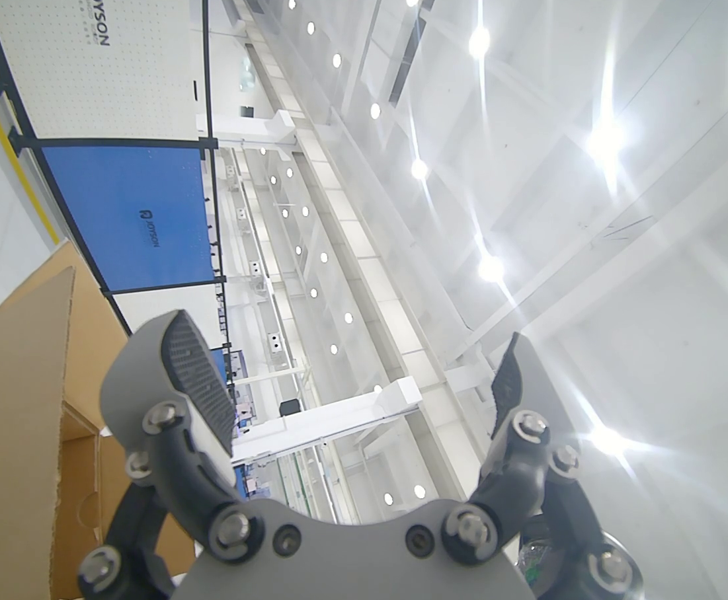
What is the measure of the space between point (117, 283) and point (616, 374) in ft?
21.634

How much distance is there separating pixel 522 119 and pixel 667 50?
2.242m

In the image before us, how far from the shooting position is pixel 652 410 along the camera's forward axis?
4377mm

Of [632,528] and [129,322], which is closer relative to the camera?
[129,322]

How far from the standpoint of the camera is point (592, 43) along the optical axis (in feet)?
14.553

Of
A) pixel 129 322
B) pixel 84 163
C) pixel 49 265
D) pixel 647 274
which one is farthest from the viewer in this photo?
pixel 647 274

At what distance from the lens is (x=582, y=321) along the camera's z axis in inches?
203.96

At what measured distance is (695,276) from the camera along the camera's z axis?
12.499ft

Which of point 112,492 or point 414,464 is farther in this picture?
point 414,464

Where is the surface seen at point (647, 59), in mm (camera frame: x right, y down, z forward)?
(3679, -3149, 3884)

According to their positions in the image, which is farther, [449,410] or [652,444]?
[449,410]

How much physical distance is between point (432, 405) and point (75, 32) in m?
8.237

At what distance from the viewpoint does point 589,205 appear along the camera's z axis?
4.947 m

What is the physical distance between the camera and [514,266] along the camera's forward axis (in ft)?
20.683

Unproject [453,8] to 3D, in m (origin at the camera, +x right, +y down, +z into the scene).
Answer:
(1.806, -5.956, 6.449)

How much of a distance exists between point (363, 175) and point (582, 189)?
6.198 m

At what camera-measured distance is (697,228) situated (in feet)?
12.162

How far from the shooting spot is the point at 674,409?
413.6 centimetres

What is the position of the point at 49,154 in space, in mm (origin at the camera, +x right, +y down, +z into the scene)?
(-1924, -899, 1807)

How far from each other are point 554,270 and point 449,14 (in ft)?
18.806

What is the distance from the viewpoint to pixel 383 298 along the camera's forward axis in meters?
8.994

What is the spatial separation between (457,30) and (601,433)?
8.045 m

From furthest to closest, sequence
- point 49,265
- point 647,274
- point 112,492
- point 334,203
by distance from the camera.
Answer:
point 334,203
point 647,274
point 112,492
point 49,265
